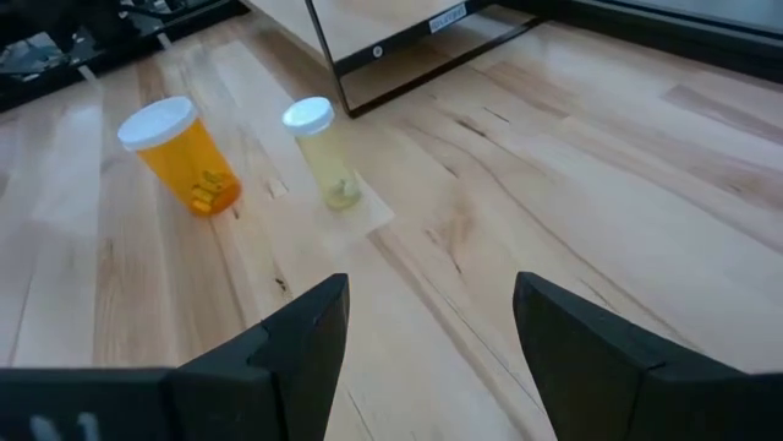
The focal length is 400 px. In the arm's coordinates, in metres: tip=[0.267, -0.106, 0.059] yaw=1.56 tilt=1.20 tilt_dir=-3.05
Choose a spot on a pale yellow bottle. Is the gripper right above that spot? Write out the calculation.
Pale yellow bottle: pixel (324, 153)
Where the gripper would land: (462, 392)
Offset right in the image ≈ -0.053 m
Offset up in the image ≈ 0.113 m
Image right, in the arm's axes = (cos(yaw), sin(yaw)) = (cos(1.56), sin(1.56)) = (0.011, 1.000)
Image up, in the arm's axes = (-sin(yaw), cos(yaw)) = (-1.000, 0.011)
Move = offset right × image right + offset up × image up = -0.053 × (0.011, 1.000) + 0.113 × (-1.000, 0.011) = (-0.114, -0.052) m
New position = tip + move = (0.267, -0.106) + (-0.114, -0.052) = (0.153, -0.158) m
Distance to move = √((-0.114)² + (-0.052)²) = 0.125 m
Lined up (within 0.02 m)? 0.125 ≥ 0.02, so no
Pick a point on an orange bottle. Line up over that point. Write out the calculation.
Orange bottle: pixel (184, 153)
Where the gripper would land: (462, 392)
Offset right in the image ≈ -0.139 m
Offset up in the image ≈ 0.129 m
Image right, in the arm's axes = (cos(yaw), sin(yaw)) = (cos(1.56), sin(1.56)) = (0.011, 1.000)
Image up, in the arm's axes = (-sin(yaw), cos(yaw)) = (-1.000, 0.011)
Move = offset right × image right + offset up × image up = -0.139 × (0.011, 1.000) + 0.129 × (-1.000, 0.011) = (-0.131, -0.138) m
New position = tip + move = (0.267, -0.106) + (-0.131, -0.138) = (0.136, -0.244) m
Distance to move = √((-0.131)² + (-0.138)²) = 0.190 m
Already lined up (within 0.02 m)? 0.190 ≥ 0.02, so no
